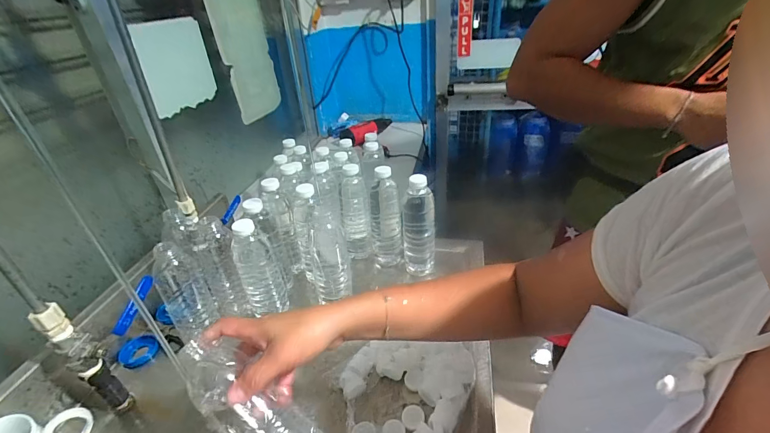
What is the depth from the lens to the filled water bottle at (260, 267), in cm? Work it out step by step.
Opposite edges: (241, 218), (274, 313)
Physical span across the view ≈ 16.8 cm
Span in the image = √((274 − 241)² + (313 − 218)²) = 101 px
Focal length ≈ 360 px
Depth = focal length × physical span ÷ span in the image = 360 × 16.8 ÷ 101 = 59.9 cm
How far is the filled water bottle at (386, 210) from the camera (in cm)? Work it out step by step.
Opposite edges: (383, 165), (389, 267)
Physical span across the view ≈ 20.7 cm
Span in the image = √((389 − 383)² + (267 − 165)²) = 102 px
Depth = focal length × physical span ÷ span in the image = 360 × 20.7 ÷ 102 = 73.1 cm
